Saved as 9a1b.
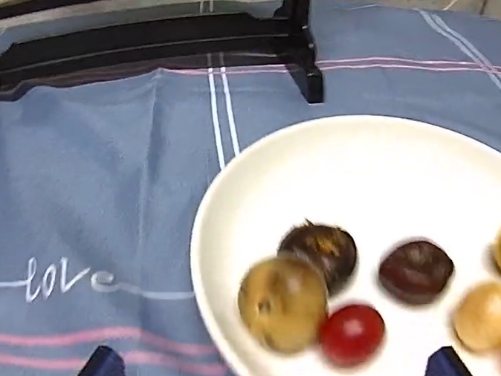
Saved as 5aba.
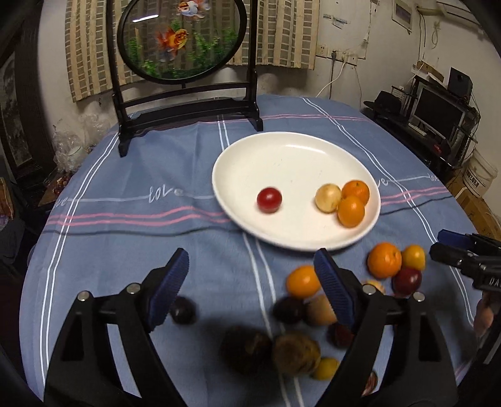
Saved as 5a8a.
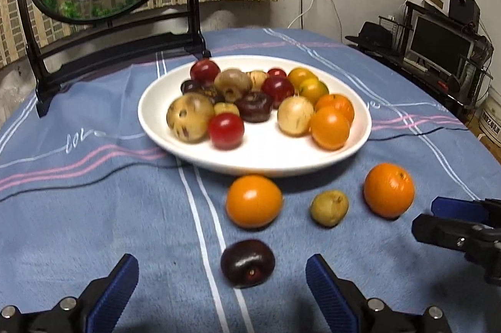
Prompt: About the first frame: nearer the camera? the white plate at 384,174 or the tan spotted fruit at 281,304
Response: the tan spotted fruit

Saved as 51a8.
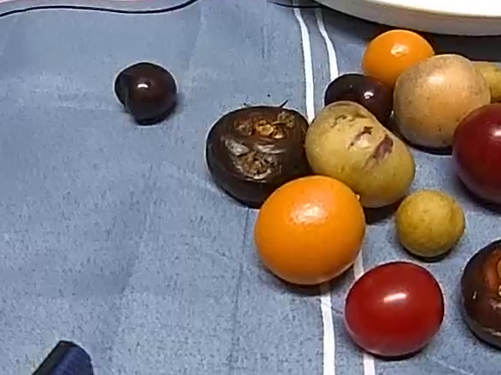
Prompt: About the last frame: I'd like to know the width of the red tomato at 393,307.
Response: ~3.2 cm

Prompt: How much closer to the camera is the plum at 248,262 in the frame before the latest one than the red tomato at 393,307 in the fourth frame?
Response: 3.4 cm

